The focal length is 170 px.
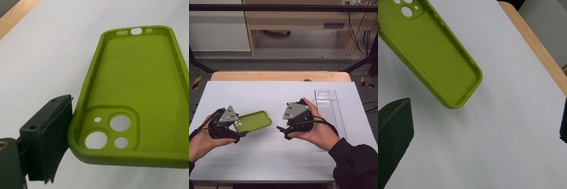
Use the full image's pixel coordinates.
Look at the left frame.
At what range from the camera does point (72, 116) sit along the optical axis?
96 mm

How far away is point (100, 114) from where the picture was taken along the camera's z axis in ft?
0.327

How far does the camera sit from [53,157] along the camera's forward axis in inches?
2.95

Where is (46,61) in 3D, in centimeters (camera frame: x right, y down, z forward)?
(-7.6, -5.3, 29.2)

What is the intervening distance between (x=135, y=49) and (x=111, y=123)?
0.099 m

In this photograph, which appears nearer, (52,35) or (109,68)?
(109,68)

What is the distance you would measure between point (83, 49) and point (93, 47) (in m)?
0.016

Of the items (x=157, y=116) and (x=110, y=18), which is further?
(x=110, y=18)

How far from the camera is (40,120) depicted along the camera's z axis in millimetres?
72

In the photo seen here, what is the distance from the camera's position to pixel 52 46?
0.305 meters

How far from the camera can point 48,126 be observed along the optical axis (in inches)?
2.79

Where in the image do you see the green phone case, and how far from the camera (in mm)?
(140,98), 102 mm

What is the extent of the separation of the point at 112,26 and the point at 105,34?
0.347 ft

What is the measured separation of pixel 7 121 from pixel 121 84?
8.20 inches

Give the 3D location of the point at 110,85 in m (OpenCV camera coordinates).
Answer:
(0.012, -0.006, 0.122)

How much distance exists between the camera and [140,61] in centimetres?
14.8

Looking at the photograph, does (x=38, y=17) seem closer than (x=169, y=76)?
No

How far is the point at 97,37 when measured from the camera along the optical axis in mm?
281
